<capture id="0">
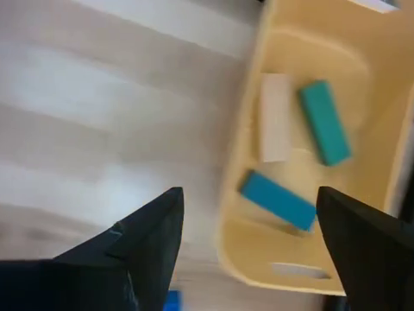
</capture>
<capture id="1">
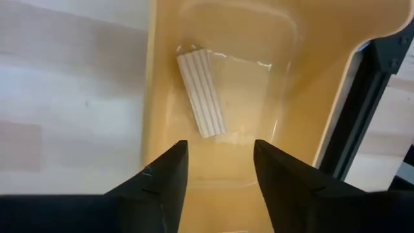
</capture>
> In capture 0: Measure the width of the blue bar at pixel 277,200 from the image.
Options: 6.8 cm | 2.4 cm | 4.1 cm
2.4 cm
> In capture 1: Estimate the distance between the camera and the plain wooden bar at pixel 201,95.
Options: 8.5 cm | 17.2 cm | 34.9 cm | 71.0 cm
17.2 cm
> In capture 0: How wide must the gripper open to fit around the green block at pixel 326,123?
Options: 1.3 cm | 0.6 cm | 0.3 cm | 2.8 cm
2.8 cm
